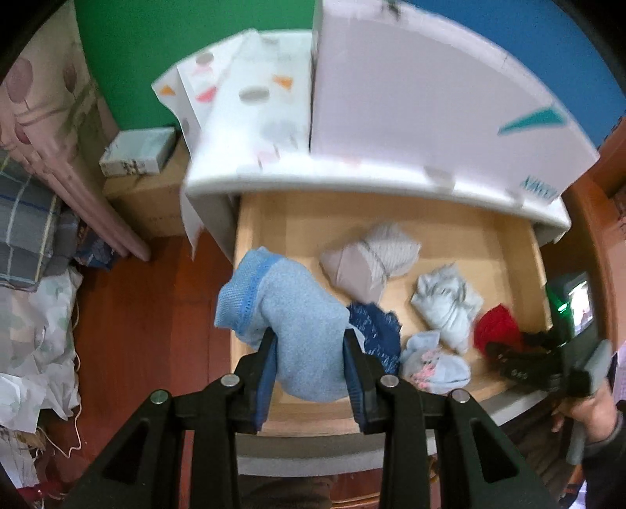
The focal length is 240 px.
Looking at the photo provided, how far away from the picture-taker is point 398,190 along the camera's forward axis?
17.2 centimetres

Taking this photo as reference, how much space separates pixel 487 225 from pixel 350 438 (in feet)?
1.297

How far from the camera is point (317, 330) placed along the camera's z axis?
11.4 centimetres

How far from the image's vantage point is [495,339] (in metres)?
0.233

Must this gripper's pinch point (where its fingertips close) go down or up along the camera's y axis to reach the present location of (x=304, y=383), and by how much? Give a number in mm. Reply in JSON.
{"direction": "down", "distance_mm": 23}

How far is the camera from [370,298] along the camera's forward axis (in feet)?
0.865

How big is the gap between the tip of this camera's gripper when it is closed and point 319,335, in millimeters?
18

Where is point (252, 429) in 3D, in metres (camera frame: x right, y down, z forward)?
(-0.019, 0.053, 0.066)

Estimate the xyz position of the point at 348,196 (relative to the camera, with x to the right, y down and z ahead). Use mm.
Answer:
(56, -104, 329)

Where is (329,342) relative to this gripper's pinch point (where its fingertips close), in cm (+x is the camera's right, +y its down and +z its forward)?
(1.0, 0.1, -1.7)

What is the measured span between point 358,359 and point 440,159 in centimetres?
17.1

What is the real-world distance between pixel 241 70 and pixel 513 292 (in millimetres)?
519

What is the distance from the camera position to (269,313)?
0.115 metres

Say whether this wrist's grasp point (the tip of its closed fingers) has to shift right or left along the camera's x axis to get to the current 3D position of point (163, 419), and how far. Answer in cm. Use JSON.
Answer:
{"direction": "left", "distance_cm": 4.6}

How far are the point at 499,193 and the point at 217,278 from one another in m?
0.632

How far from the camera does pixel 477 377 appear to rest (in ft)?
0.805

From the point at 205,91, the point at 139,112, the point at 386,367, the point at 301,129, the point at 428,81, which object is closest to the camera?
the point at 428,81

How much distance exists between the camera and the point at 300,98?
197mm

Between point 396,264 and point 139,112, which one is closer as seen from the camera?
point 396,264

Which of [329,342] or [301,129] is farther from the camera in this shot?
[301,129]

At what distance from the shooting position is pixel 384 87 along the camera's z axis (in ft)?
0.358

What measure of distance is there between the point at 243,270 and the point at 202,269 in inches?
22.21

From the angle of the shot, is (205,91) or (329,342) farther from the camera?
(205,91)

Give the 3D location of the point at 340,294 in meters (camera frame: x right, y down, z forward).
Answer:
(0.037, 0.030, 0.285)

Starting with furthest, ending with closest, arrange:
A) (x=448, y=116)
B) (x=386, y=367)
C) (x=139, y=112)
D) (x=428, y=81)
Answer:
(x=139, y=112) → (x=386, y=367) → (x=448, y=116) → (x=428, y=81)

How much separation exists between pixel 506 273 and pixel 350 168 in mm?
348

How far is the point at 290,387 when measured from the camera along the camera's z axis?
0.113m
